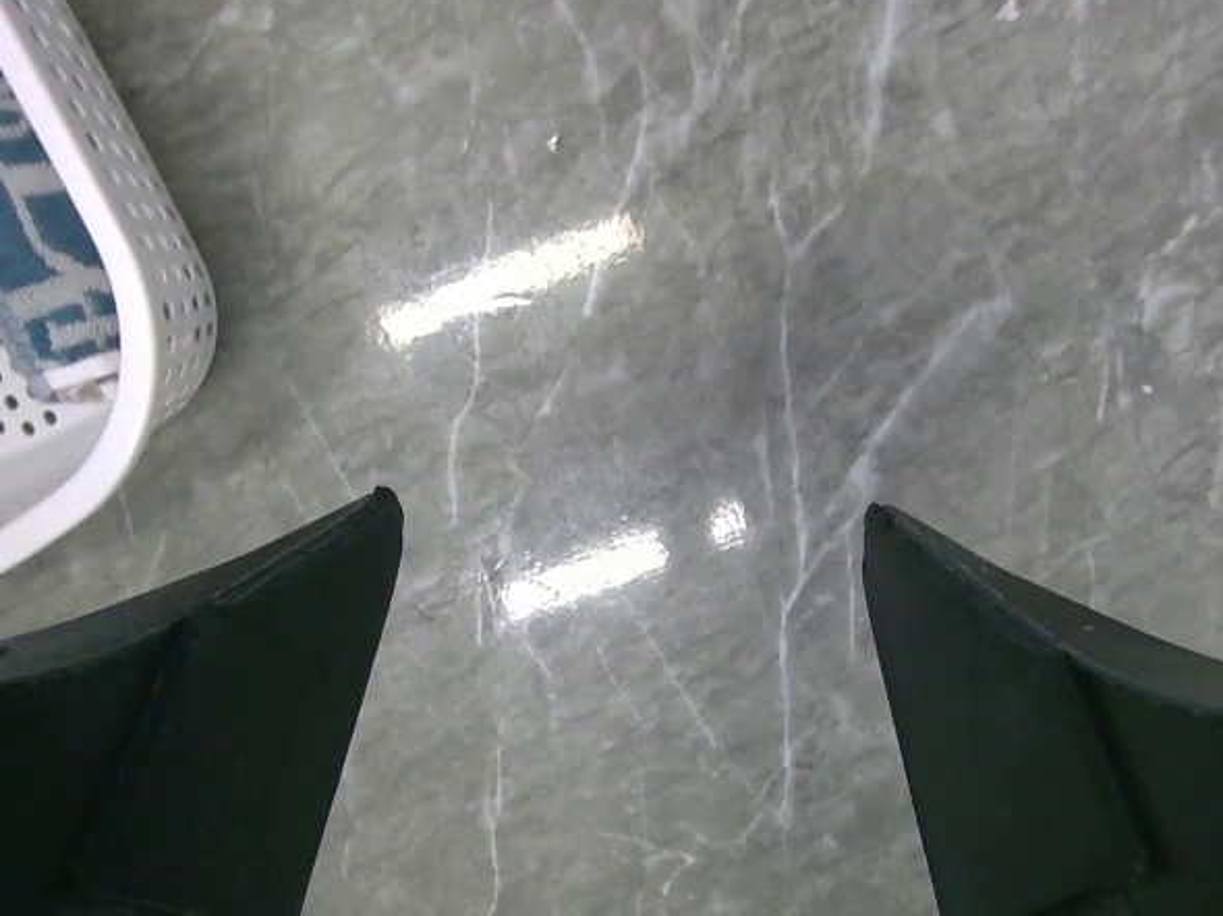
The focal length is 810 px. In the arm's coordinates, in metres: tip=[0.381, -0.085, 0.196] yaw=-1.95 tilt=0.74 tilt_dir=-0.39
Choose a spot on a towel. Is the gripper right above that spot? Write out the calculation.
Towel: pixel (57, 305)
Spot straight below the gripper: (646, 405)
Offset right in the image ≈ -0.190 m
Offset up in the image ≈ 0.039 m
Image right, in the arm's axes = (cos(yaw), sin(yaw)) = (cos(-1.95), sin(-1.95)) = (-0.370, -0.929)
Image up, in the arm's axes = (-sin(yaw), cos(yaw)) = (0.929, -0.370)
Move = offset right * image right + offset up * image up = -0.190 * (-0.370, -0.929) + 0.039 * (0.929, -0.370) = (0.107, 0.162) m
Goal = tip + move = (0.381, -0.085) + (0.107, 0.162) = (0.488, 0.077) m
Distance to move = sqrt(0.107^2 + 0.162^2) = 0.194 m
Lined up (within 0.02 m)? 0.194 >= 0.02, so no
